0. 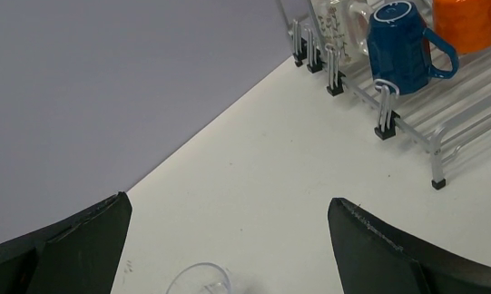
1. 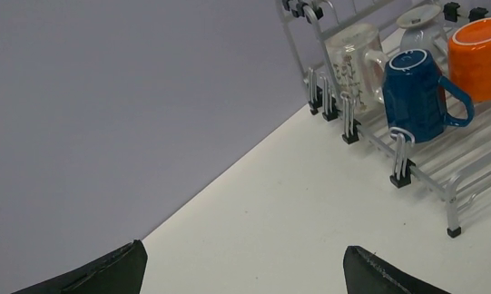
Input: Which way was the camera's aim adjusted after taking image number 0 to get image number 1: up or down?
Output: up
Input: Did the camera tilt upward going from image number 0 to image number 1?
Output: yes
